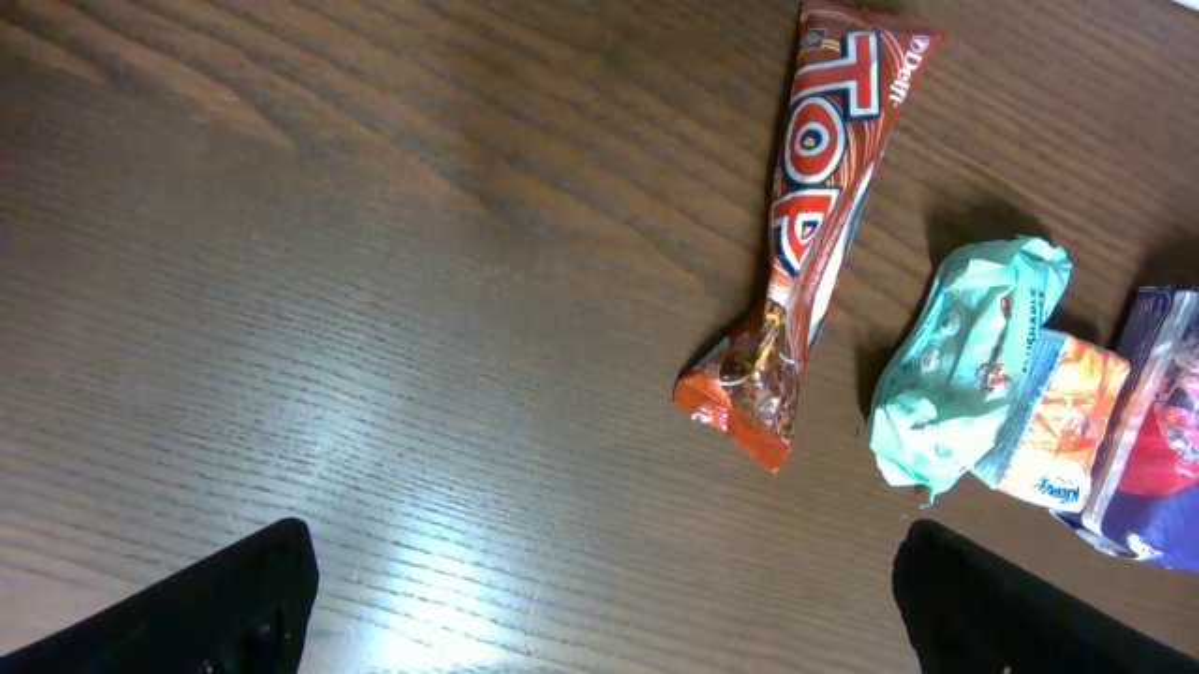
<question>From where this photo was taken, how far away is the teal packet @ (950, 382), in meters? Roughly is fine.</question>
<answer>Close to 0.24 m.</answer>
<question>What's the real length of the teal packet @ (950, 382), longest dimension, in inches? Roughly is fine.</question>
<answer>About 4 in, I think.</answer>
